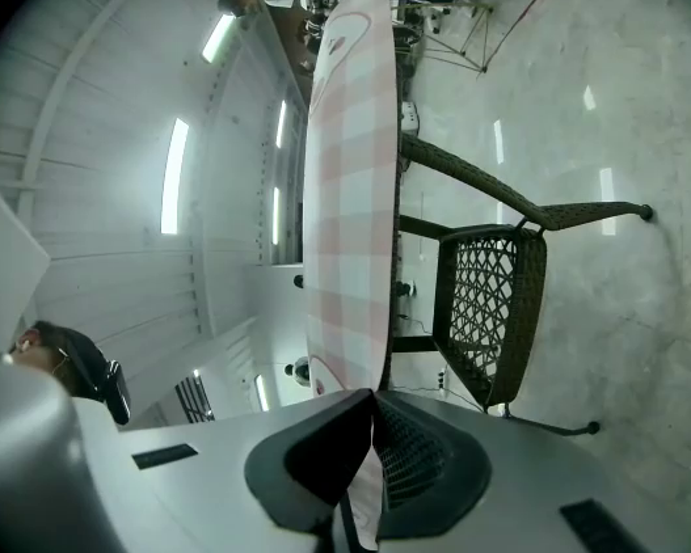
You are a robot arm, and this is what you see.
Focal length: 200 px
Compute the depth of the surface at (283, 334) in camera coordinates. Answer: 369.6 centimetres.
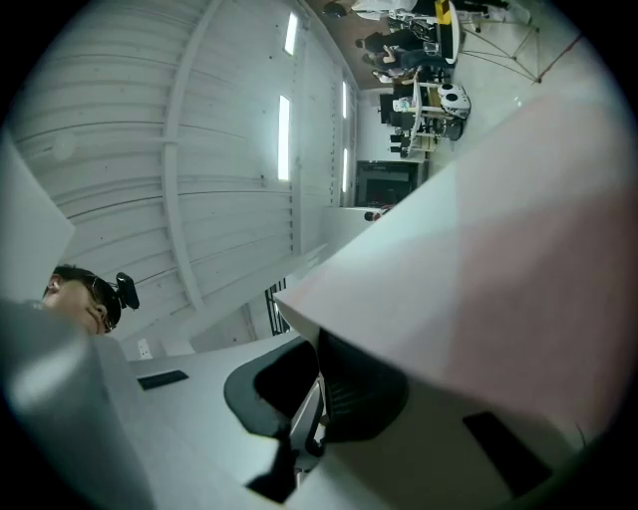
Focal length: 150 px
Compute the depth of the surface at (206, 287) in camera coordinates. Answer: 147.6 centimetres.
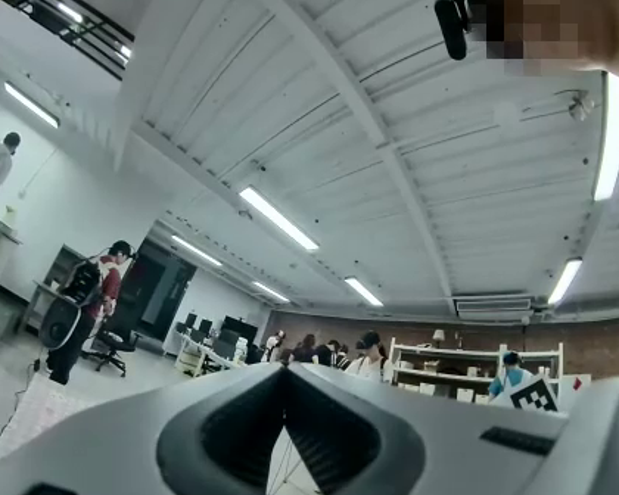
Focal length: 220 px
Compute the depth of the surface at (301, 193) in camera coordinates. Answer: 261.0 centimetres.
